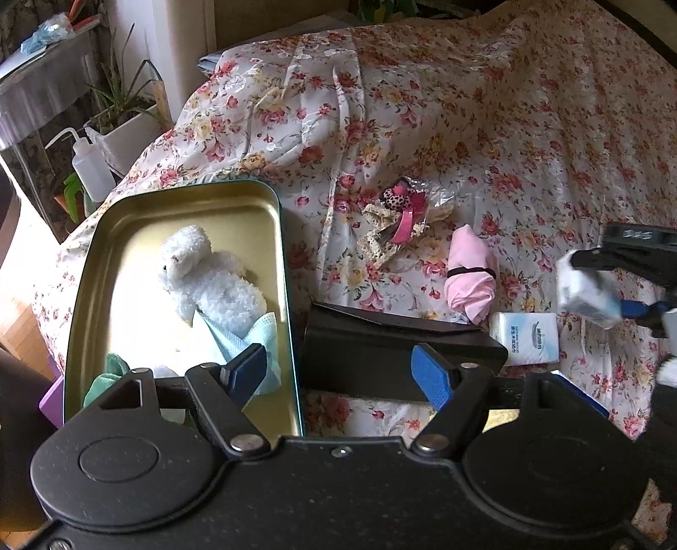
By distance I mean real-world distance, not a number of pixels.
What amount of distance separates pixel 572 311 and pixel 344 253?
0.727ft

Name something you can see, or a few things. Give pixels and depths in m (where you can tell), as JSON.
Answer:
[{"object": "pale blue face mask", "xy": [254, 335]}, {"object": "gold rectangular metal tin", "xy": [186, 203], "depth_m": 0.301}, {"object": "black box", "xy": [381, 351], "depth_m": 0.219}, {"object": "white plush lamb", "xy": [207, 275], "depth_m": 0.245}]

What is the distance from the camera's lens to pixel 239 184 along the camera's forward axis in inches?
11.65

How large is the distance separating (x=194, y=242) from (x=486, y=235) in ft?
0.963

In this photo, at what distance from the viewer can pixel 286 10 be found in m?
0.385

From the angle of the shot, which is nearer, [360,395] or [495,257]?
[360,395]

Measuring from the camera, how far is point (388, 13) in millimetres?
553

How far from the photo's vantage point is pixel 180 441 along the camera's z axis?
5.5 centimetres

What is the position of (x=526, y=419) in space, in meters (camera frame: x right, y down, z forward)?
(0.044, 0.035, 0.061)

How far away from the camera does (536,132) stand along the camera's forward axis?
1.390 feet

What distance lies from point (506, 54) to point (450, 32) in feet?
0.395

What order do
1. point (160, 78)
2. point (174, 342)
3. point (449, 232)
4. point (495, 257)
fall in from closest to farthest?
point (174, 342) → point (495, 257) → point (449, 232) → point (160, 78)

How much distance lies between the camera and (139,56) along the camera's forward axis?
1.252ft

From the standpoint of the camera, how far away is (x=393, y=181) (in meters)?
0.344

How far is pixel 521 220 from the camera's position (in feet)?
1.105

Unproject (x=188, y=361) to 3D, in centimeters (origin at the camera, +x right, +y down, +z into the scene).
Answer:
(-10.8, 6.1, 19.9)

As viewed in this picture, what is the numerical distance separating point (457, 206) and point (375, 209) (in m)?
0.105

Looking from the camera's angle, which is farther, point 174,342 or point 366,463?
point 174,342
